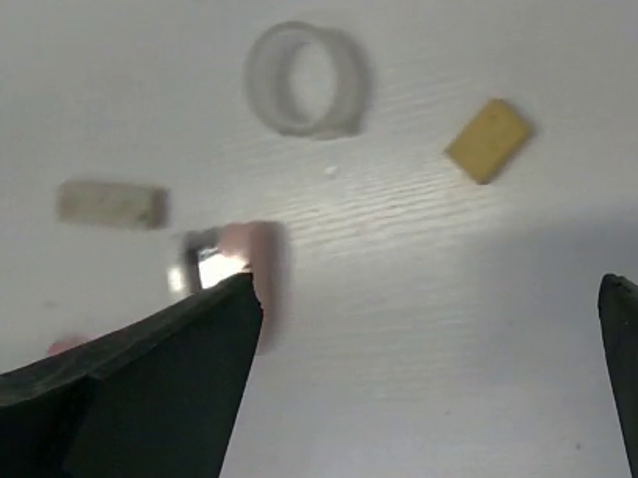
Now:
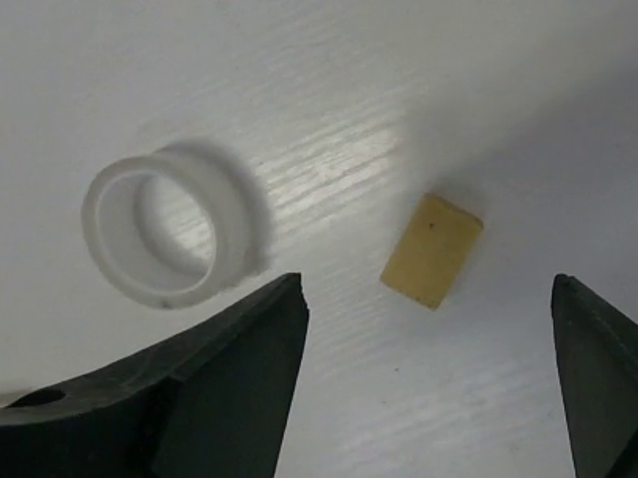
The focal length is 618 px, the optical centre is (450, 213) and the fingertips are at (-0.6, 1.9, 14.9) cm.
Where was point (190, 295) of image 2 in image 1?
[306, 127]
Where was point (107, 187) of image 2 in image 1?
[276, 37]
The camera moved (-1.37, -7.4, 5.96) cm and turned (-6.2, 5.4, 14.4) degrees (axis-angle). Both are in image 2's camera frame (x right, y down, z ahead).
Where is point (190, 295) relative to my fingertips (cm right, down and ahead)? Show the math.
Match in image 1: (306, 127)
Lens distortion: small
Without the rotation = (306, 127) rotated by (6.2, -5.4, -14.4) degrees = (214, 103)
Shift in y = 103 - 295 = -192 px
Pixels from centre = 103 - 213 = -110 px
Depth = (focal length · move down - pixels from centre · move ahead) / shift = (618 · (-7.4) - (-110) · 5.96) / (-192) = (-4573.2 - (-655.6)) / (-192) = -3917.6 / (-192) = 20.4 cm
Right of the camera = (x - centre x) · depth / focal length = (190 - 450) · 20.4 / 618 = -8.6 cm
Down from the camera = (y - centre y) · depth / focal length = (295 - 213) · 20.4 / 618 = 2.7 cm
From the fingertips = (right, down, depth) - fingertips = (-8.6, 2.7, 20.4) - (-0.6, 1.9, 14.9) = (-8.0, 0.8, 5.5) cm
Between the fingers? no
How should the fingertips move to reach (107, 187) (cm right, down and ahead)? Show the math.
Match in image 1: (276, 37)
Lens distortion: small
Without the rotation = (276, 37) rotated by (6.2, -5.4, -14.4) degrees = (154, 16)
Shift in y = 16 - 187 = -171 px
Pixels from centre = 16 - 213 = -197 px
Depth = (focal length · move down - pixels from centre · move ahead) / shift = (618 · (-7.4) - (-197) · 5.96) / (-171) = (-4573.2 - (-1174.12)) / (-171) = -3399.08 / (-171) = 19.9 cm
Right of the camera ≈ -11.2 cm
Down from the camera ≈ -0.9 cm
From the fingertips = (right, down, depth) - fingertips = (-11.2, -0.9, 19.9) - (-0.6, 1.9, 14.9) = (-10.6, -2.8, 5.0) cm
Between the fingers? no
